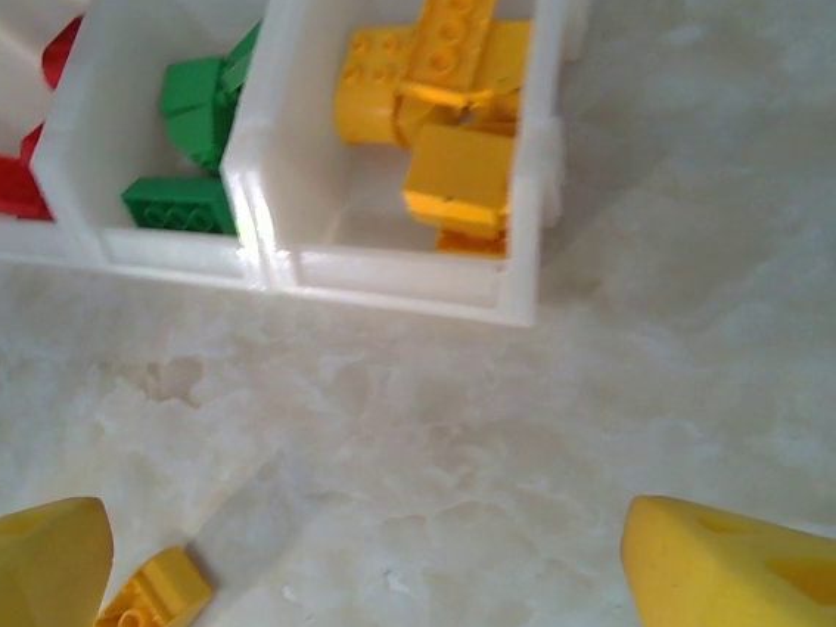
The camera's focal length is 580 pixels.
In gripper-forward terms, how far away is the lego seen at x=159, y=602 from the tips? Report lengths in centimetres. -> About 11.1 centimetres.
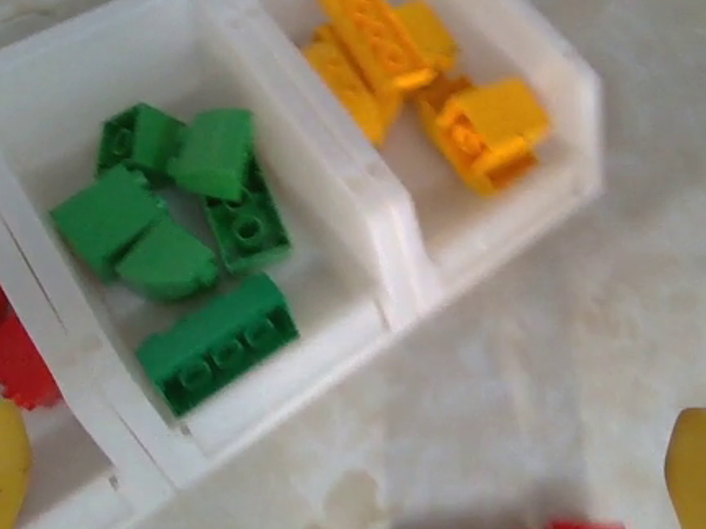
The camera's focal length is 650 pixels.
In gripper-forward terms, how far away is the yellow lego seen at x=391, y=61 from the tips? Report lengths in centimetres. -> About 25.4 centimetres.
